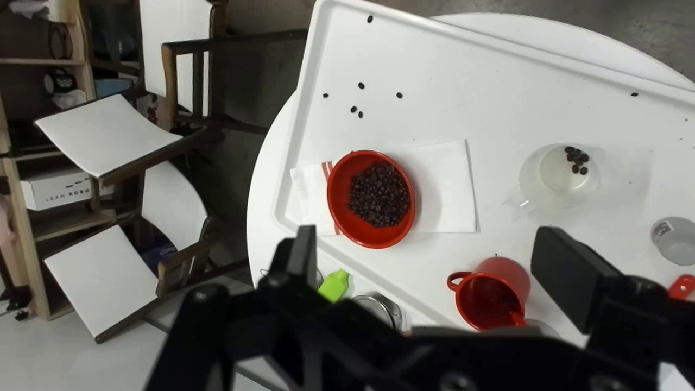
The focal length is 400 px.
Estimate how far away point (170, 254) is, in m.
1.951
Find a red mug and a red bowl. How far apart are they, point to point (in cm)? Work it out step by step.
Red mug: pixel (503, 278), depth ≈ 53.8 cm
Red bowl: pixel (375, 238), depth ≈ 66.7 cm
Difference across the image ≈ 16.8 cm
Depth difference = 66.7 − 53.8 = 12.9 cm
Straight-line distance = √(difference across the image² + depth difference²) = √(16.8² + 12.9²) = 21.2 cm
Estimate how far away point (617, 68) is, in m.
0.473
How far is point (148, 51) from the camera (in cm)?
152.6
